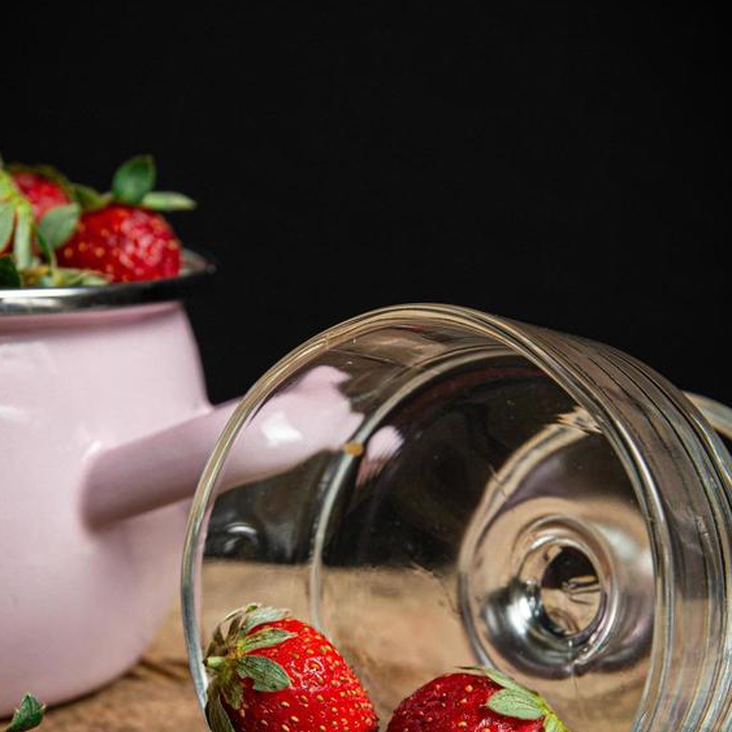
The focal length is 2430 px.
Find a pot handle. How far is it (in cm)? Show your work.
Location: (196, 438)
Endpoints: (82, 498), (347, 402)
Span in pixels = sqrt((347 - 82)^2 + (498 - 402)^2) = 282 px
True span: about 5.6 cm
Depth = focal length * true span / span in pixels = 2430 * 5.6 / 282 = 48.3 cm
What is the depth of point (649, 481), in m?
0.39
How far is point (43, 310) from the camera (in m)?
0.48
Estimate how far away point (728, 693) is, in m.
0.41
